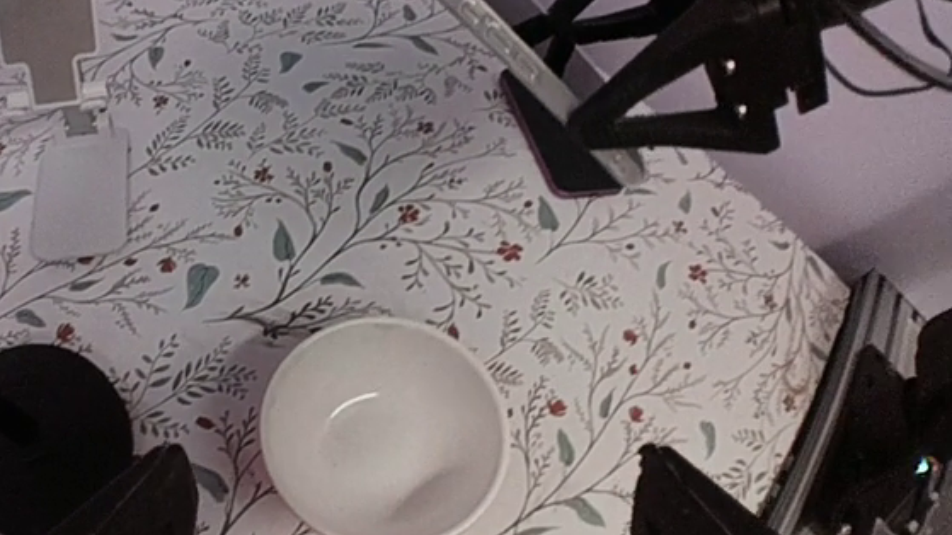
Which half of the photo, right or left, would you crop off to keep the part of the black pole stand near (38,426)?
Answer:
right
If I push the black pole stand near (38,426) from its left side, will it move toward the centre or away from the centre of the photo?
Answer:
toward the centre
Moving sideways at a steady speed, the white stand near (46,23) would exit the picture slowest by heading which way, left or right?
Answer:
right
